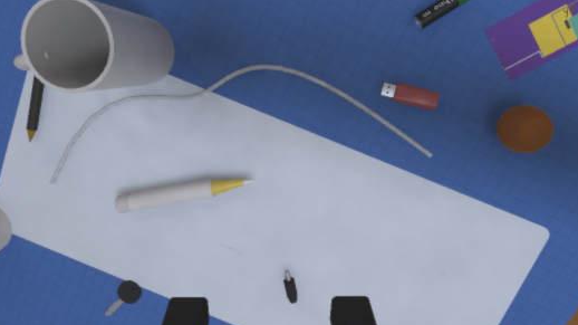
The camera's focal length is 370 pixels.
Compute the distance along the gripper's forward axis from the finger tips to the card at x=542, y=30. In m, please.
That'd be 0.262 m.
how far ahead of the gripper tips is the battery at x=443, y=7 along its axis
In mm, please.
Looks like 263 mm.
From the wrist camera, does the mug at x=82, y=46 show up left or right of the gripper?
That's left.
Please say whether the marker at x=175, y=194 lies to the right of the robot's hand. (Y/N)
N
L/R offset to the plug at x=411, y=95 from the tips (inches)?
Should be 5.1 in to the right.
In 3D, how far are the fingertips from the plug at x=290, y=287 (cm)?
My estimate: 30.4 cm.
